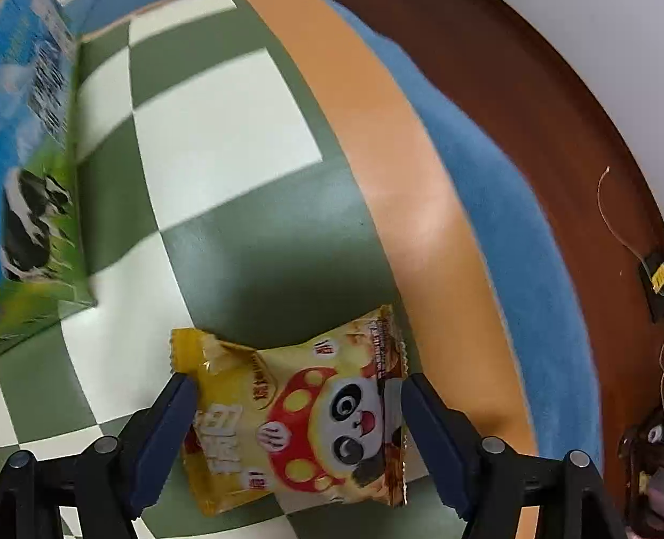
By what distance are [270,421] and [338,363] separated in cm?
3.2

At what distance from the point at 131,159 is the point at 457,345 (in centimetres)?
16.9

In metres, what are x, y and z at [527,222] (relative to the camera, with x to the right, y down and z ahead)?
(0.091, -0.023, 0.133)

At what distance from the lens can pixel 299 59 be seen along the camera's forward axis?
0.142m

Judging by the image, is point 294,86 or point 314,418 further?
point 294,86

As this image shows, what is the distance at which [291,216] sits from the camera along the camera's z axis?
0.126m

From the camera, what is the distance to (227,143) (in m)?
0.133

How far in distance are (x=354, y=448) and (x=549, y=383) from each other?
0.093 meters

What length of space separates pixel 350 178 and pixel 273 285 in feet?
0.170

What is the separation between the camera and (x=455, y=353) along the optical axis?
11.9 cm

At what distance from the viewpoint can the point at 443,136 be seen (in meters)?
0.139

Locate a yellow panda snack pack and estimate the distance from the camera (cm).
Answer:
[300,420], 10.7 cm

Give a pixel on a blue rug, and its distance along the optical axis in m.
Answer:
[514,196], 0.135 m

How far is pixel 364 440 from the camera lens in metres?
0.106

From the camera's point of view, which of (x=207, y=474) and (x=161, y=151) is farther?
(x=161, y=151)

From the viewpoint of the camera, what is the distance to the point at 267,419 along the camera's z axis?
4.24 inches

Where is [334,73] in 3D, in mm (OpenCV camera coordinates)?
(3, -95, 138)

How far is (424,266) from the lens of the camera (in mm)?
123
